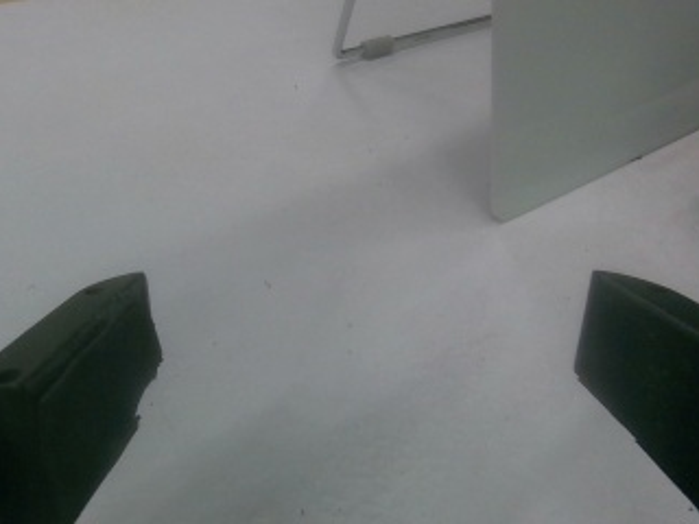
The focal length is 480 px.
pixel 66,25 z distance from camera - 28.9 cm
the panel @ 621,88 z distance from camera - 20.2 cm
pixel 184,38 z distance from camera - 28.5 cm
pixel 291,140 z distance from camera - 22.1 cm
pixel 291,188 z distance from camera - 19.8 cm
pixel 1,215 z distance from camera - 17.4 cm
